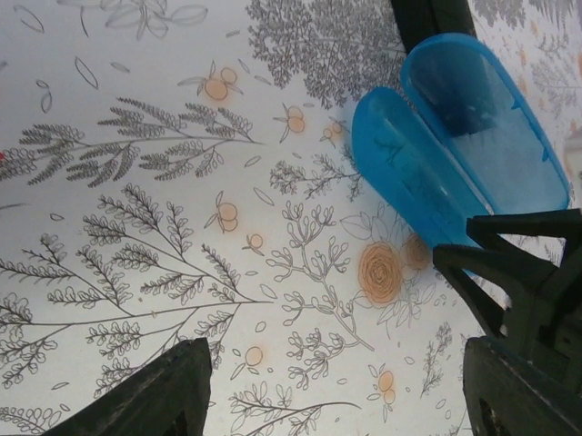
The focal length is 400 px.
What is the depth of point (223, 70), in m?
0.196
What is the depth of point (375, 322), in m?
0.239
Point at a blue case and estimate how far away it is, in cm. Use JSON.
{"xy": [456, 161], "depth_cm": 27.6}
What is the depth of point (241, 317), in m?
0.186
